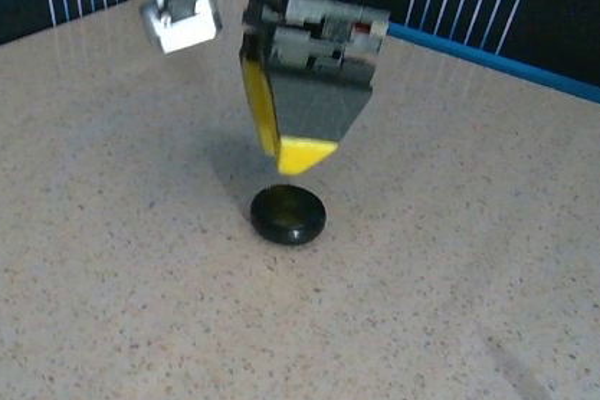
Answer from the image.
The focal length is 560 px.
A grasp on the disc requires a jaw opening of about 5 centimeters.
